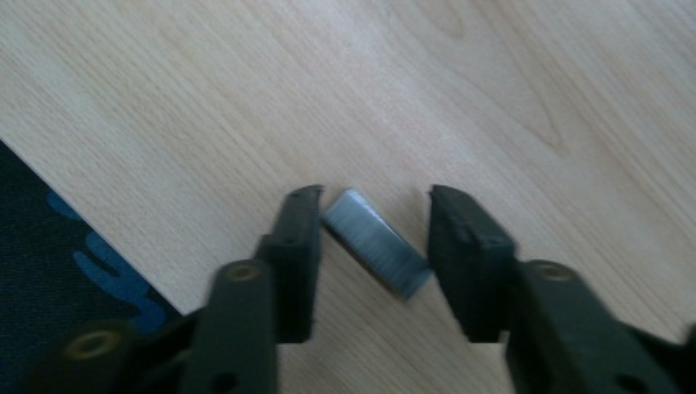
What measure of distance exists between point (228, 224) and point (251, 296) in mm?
54

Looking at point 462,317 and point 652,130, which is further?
point 652,130

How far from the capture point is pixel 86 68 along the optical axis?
0.11 metres

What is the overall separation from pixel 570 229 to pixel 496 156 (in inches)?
1.38

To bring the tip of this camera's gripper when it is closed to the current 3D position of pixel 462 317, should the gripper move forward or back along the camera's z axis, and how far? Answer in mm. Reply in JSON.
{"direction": "back", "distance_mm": 35}

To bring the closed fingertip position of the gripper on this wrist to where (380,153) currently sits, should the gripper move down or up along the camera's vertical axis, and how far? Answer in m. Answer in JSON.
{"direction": "up", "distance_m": 0.020}

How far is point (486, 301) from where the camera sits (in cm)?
7.3

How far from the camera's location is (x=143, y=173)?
0.11 metres

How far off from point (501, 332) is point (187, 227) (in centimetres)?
9.2

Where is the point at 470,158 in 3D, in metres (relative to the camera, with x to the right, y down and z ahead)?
(0.040, -0.012, 0.115)

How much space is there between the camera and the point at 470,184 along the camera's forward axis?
0.380ft

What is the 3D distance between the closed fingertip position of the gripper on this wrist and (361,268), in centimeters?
1.7

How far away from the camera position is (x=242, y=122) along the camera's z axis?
11.1 centimetres

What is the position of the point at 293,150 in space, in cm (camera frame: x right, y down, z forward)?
(-1.7, -1.5, 11.2)

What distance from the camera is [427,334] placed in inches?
4.57

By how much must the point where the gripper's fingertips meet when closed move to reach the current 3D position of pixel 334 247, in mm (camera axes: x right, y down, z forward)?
(-13, 9, 1)

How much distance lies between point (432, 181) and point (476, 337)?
2.08 inches

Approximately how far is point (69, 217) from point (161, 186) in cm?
6.0

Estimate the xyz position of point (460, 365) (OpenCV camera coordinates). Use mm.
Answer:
(37, 56, 117)

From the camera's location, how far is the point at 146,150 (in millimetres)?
110

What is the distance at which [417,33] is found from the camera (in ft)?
0.37

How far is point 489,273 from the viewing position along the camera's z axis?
0.07 m

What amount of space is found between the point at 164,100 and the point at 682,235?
0.17 m

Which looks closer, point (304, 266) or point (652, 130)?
point (304, 266)

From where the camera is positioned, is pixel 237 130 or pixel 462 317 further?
pixel 237 130
